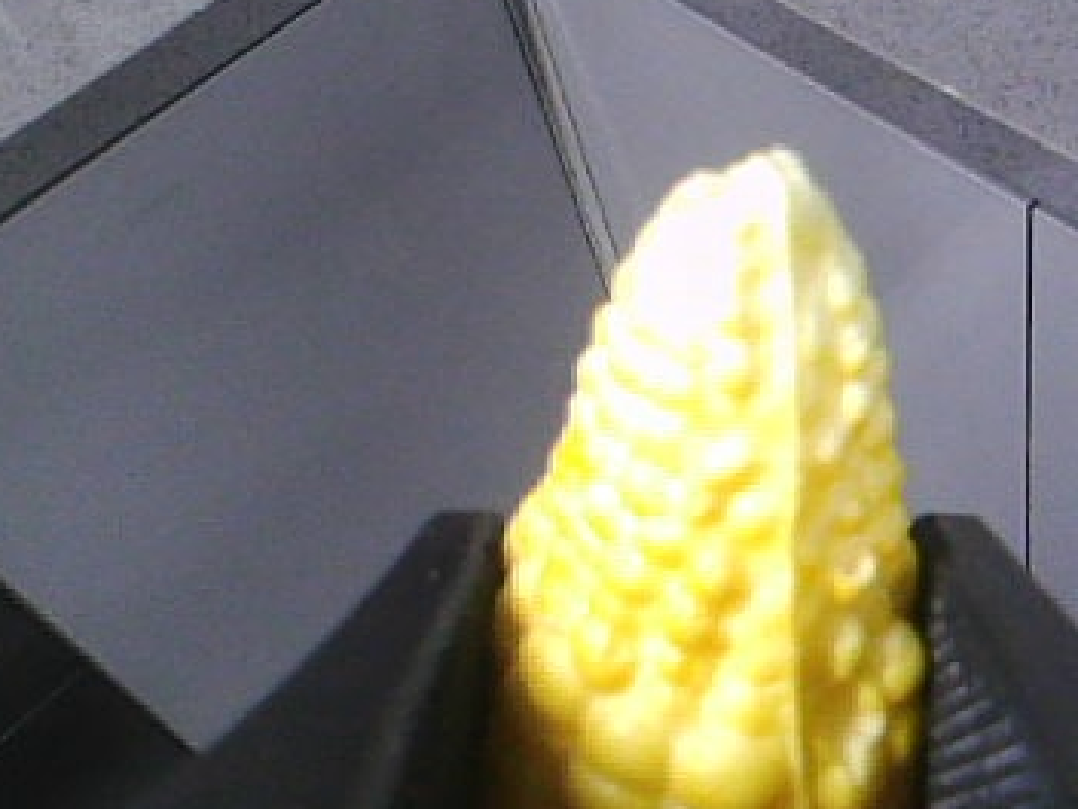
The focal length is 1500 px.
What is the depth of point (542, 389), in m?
1.229
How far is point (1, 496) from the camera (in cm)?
88.5
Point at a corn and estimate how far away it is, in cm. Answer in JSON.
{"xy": [706, 709], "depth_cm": 9.9}
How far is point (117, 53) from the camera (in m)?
0.783
